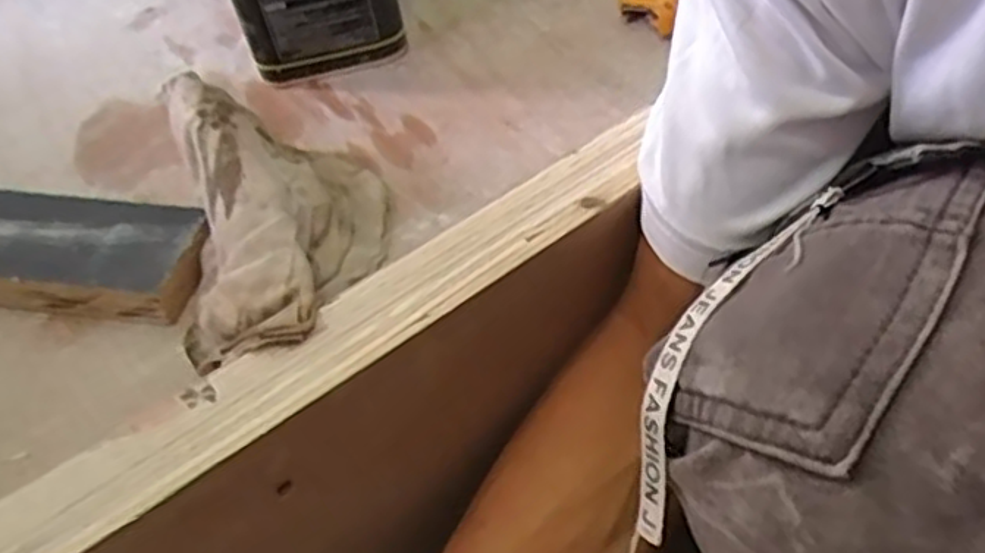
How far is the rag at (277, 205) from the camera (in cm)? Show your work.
Opposite edges: (197, 73), (199, 375)
Real size: about 13.2 cm
Size in pixels = sqrt((199 - 197)^2 + (375 - 73)^2) = 302 px
Focal length: about 860 px
Depth = focal length * real size / size in pixels = 860 * 13.2 / 302 = 37.6 cm
